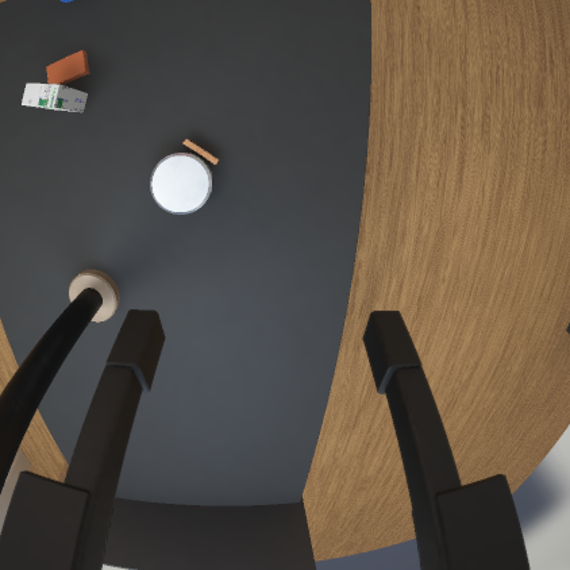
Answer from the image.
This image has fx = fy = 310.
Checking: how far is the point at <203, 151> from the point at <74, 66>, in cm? 24.5
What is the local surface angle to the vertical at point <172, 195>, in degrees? 90
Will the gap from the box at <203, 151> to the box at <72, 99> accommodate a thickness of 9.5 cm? yes
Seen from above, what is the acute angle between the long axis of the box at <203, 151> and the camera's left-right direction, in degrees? 38
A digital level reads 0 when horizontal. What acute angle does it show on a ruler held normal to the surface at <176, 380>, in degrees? 90
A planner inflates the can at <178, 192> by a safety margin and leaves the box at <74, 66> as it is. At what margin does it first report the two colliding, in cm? 18.9
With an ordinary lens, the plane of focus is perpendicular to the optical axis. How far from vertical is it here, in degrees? 65
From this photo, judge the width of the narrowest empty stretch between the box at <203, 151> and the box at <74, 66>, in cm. 19.3
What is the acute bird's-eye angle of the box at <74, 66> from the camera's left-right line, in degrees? 8
